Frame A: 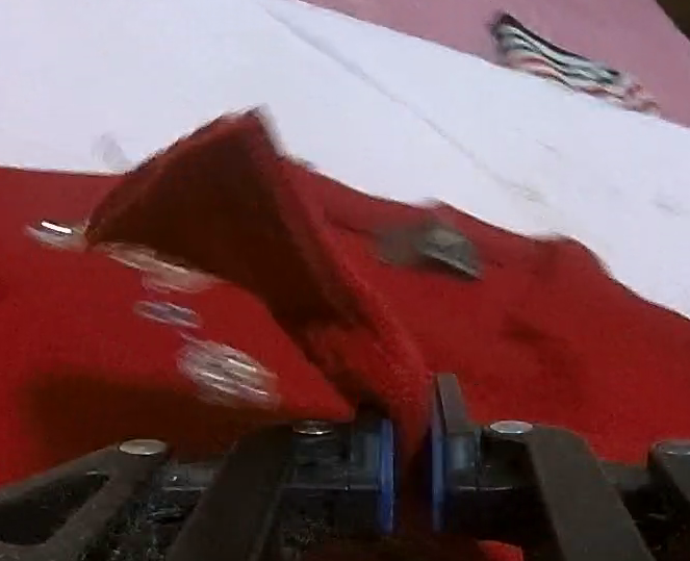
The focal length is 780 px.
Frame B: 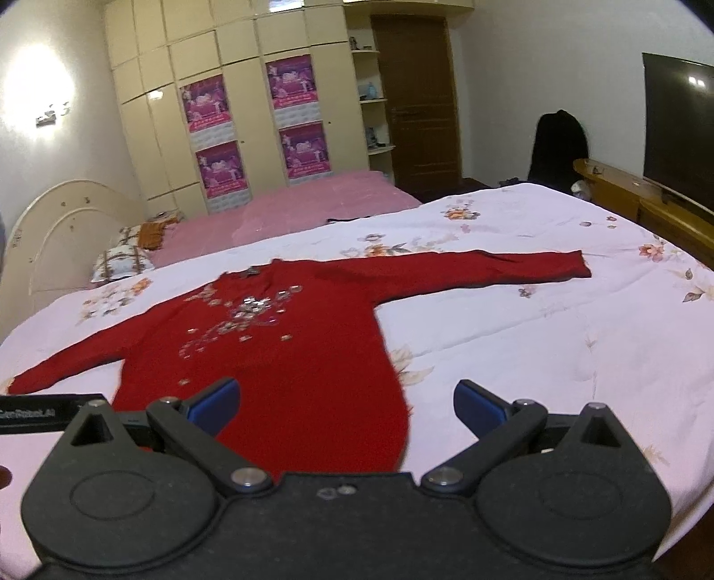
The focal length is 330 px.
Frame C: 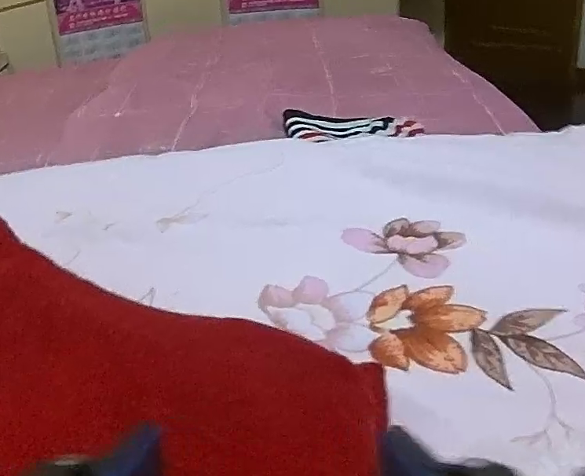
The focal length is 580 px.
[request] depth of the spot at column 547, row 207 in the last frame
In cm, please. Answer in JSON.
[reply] {"estimate_cm": 31.9}
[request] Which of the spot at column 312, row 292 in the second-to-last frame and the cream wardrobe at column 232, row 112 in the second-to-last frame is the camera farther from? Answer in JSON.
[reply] {"estimate": "cream wardrobe at column 232, row 112 in the second-to-last frame"}
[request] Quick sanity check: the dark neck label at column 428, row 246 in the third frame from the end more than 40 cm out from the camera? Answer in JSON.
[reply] {"estimate": false}
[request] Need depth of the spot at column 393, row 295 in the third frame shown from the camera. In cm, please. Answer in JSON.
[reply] {"estimate_cm": 26.7}
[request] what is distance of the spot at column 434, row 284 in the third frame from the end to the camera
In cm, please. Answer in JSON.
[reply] {"estimate_cm": 28.8}
